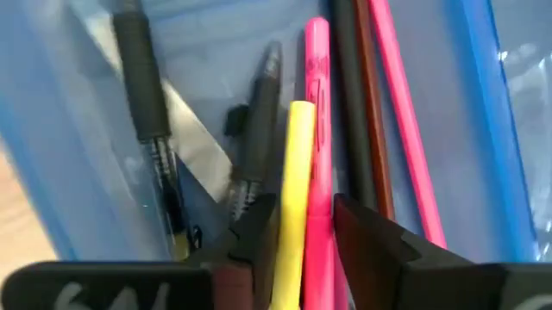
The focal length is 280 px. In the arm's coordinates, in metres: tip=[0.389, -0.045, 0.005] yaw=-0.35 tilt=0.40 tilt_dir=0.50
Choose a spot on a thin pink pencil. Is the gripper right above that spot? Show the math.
Thin pink pencil: pixel (401, 129)
Where the gripper would land: (304, 203)
Gap right in the image ≈ 0.043 m
Gap up in the image ≈ 0.030 m
Image right, in the arm's axes = (cos(yaw), sin(yaw)) = (cos(-0.35), sin(-0.35)) = (0.939, -0.343)
Image up, in the arm's axes = (-sin(yaw), cos(yaw)) = (0.343, 0.939)
Move = gap right × image right + gap up × image up = 0.043 × (0.939, -0.343) + 0.030 × (0.343, 0.939) = (0.051, 0.013) m
Goal = tip + move = (0.389, -0.045) + (0.051, 0.013) = (0.440, -0.032) m
Distance to move = √(0.051² + 0.013²) = 0.053 m
Lined up (within 0.02 m)? 0.053 ≥ 0.02, so no
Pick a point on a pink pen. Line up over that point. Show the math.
Pink pen: pixel (318, 102)
Where the gripper would land: (304, 203)
Gap right in the image ≈ 0.002 m
Gap up in the image ≈ 0.038 m
Image right, in the arm's axes = (cos(yaw), sin(yaw)) = (cos(-0.35), sin(-0.35)) = (0.939, -0.343)
Image up, in the arm's axes = (-sin(yaw), cos(yaw)) = (0.343, 0.939)
Move = gap right × image right + gap up × image up = 0.002 × (0.939, -0.343) + 0.038 × (0.343, 0.939) = (0.015, 0.035) m
Goal = tip + move = (0.389, -0.045) + (0.015, 0.035) = (0.404, -0.010) m
Distance to move = √(0.015² + 0.035²) = 0.038 m
Already lined up (within 0.02 m)? 0.038 ≥ 0.02, so no
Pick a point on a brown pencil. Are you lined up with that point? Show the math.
Brown pencil: pixel (377, 147)
Where the gripper would land: (304, 203)
Gap right in the image ≈ 0.027 m
Gap up in the image ≈ 0.022 m
Image right, in the arm's axes = (cos(yaw), sin(yaw)) = (cos(-0.35), sin(-0.35)) = (0.939, -0.343)
Image up, in the arm's axes = (-sin(yaw), cos(yaw)) = (0.343, 0.939)
Move = gap right × image right + gap up × image up = 0.027 × (0.939, -0.343) + 0.022 × (0.343, 0.939) = (0.033, 0.011) m
Goal = tip + move = (0.389, -0.045) + (0.033, 0.011) = (0.422, -0.034) m
Distance to move = √(0.033² + 0.011²) = 0.035 m
Lined up (within 0.02 m)? 0.035 ≥ 0.02, so no
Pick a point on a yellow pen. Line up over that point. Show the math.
Yellow pen: pixel (293, 172)
Where the gripper would land: (304, 203)
Gap right in the image ≈ -0.008 m
Gap up in the image ≈ 0.014 m
Image right, in the arm's axes = (cos(yaw), sin(yaw)) = (cos(-0.35), sin(-0.35)) = (0.939, -0.343)
Image up, in the arm's axes = (-sin(yaw), cos(yaw)) = (0.343, 0.939)
Move = gap right × image right + gap up × image up = -0.008 × (0.939, -0.343) + 0.014 × (0.343, 0.939) = (-0.003, 0.016) m
Goal = tip + move = (0.389, -0.045) + (-0.003, 0.016) = (0.386, -0.029) m
Distance to move = √((-0.003)² + 0.016²) = 0.016 m
Already lined up (within 0.02 m)? 0.016 < 0.02, so yes
